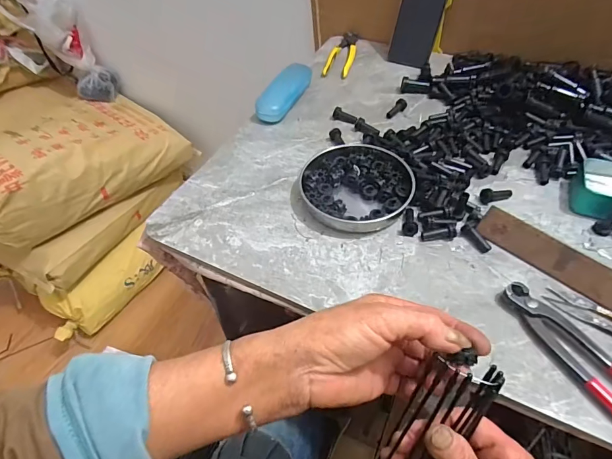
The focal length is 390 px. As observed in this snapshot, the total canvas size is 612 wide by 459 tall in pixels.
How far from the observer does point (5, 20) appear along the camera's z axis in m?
1.16

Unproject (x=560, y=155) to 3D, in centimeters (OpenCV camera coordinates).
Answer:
(33.8, -9.9, 52.6)

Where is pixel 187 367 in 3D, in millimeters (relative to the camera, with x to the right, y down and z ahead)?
(-77, 90, 249)

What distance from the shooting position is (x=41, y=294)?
3.880 feet

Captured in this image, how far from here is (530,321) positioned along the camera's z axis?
381 mm

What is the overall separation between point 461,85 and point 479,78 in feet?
0.12

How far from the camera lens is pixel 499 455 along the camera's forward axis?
27.4 cm

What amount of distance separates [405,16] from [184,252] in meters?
0.59

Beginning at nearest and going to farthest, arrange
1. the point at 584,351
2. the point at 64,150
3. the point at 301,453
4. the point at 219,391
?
the point at 219,391
the point at 584,351
the point at 301,453
the point at 64,150

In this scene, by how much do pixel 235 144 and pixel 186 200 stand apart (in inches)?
5.23

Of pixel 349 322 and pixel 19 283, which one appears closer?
pixel 349 322

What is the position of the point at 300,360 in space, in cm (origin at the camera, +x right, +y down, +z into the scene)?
(-0.4, 8.1, 24.0)

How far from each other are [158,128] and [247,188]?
85.1 cm

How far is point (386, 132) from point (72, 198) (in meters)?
0.87

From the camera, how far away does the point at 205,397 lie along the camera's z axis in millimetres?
238

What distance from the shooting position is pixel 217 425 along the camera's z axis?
241mm

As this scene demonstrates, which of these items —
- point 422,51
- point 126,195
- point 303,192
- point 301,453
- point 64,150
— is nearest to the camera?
point 303,192

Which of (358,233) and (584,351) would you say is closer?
(584,351)

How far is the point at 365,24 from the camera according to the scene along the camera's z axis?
2.705 ft

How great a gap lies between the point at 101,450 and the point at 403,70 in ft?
2.37

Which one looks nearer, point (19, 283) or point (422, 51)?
point (422, 51)

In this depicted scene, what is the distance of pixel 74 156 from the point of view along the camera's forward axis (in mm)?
1040

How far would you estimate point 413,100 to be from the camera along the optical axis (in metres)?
0.66
